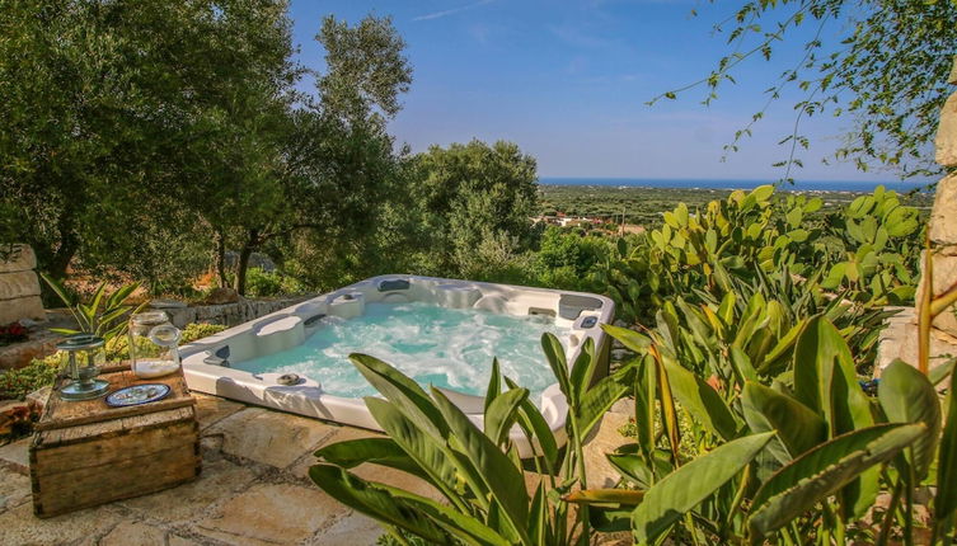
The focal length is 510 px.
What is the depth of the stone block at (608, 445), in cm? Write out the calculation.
Opposite edges: (614, 412), (597, 487)
Actual span ≈ 36.2 cm
Span in the image = √((614 − 597)² + (487 − 412)²) = 77 px
Distance = focal length × actual span / span in the image = 510 × 36.2 / 77 = 239.8 cm
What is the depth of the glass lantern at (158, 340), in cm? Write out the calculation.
Opposite edges: (153, 310), (153, 378)
Actual span ≈ 32.3 cm
Span in the image = 378 − 310 = 68 px
Distance = focal length × actual span / span in the image = 510 × 32.3 / 68 = 242.2 cm
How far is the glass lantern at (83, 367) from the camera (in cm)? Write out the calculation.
Opposite edges: (82, 333), (82, 400)
Actual span ≈ 28.1 cm
Span in the image = 400 − 333 = 67 px
Distance = focal length × actual span / span in the image = 510 × 28.1 / 67 = 213.9 cm
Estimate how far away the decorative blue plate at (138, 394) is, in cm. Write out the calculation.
Opposite edges: (105, 400), (170, 389)
Actual span ≈ 27.8 cm
Span in the image = √((170 − 105)² + (400 − 389)²) = 66 px
Distance = focal length × actual span / span in the image = 510 × 27.8 / 66 = 214.8 cm
